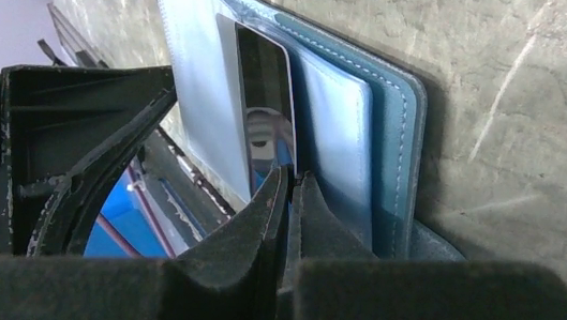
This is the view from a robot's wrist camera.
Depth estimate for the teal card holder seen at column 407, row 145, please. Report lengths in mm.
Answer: Roughly 104 millimeters
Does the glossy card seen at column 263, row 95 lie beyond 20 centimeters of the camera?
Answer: No
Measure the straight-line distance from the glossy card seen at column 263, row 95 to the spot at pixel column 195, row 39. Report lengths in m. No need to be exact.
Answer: Roughly 0.05 meters
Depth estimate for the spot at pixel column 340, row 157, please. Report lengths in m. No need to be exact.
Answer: Roughly 0.12 meters
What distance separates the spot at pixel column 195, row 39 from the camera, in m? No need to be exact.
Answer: Roughly 0.18 meters
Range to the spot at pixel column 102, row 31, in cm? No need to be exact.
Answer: Roughly 42 centimeters
